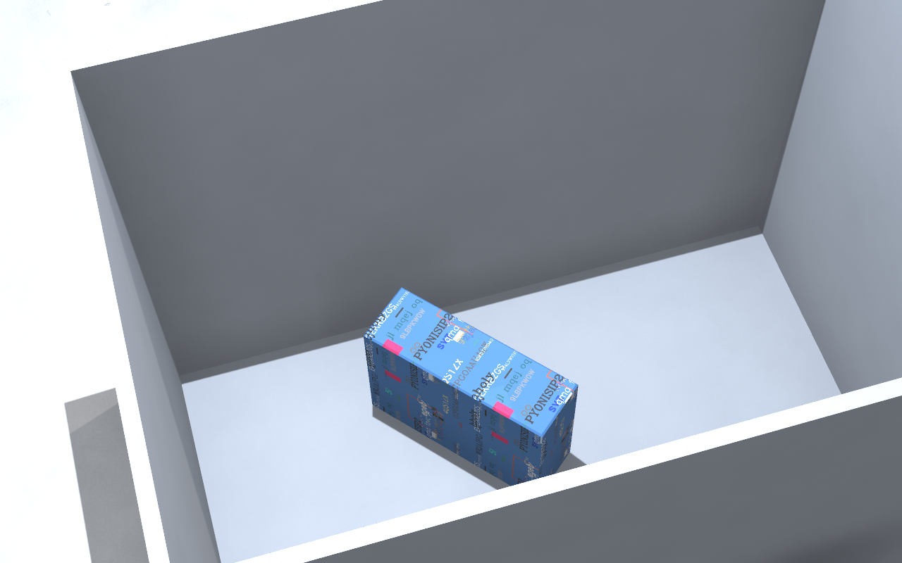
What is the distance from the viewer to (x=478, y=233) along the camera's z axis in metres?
0.66

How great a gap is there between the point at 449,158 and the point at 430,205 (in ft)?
0.10

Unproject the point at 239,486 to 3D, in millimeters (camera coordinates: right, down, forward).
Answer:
(-94, 91, 652)

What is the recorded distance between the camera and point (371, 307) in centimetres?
68.2

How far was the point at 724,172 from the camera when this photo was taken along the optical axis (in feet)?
2.21

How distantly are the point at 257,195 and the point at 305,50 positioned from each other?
3.25 inches

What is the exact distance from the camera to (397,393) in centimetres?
64.5

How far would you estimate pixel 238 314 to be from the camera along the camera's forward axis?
0.65 meters

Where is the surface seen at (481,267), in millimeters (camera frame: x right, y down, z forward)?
(14, -7, 680)

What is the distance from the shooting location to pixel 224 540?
63.9 centimetres

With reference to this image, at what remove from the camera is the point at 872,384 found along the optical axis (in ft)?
2.09

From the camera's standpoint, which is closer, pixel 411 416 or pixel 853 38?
pixel 853 38

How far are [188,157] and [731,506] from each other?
0.24 m

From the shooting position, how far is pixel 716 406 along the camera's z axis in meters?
0.67

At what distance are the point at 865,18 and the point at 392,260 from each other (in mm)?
226

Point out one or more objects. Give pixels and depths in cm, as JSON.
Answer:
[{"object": "box", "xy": [469, 390], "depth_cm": 60.3}]

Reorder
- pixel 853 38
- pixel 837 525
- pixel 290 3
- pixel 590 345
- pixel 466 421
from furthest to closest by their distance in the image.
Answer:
pixel 290 3 > pixel 590 345 > pixel 466 421 > pixel 853 38 > pixel 837 525

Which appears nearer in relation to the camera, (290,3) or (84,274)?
(84,274)
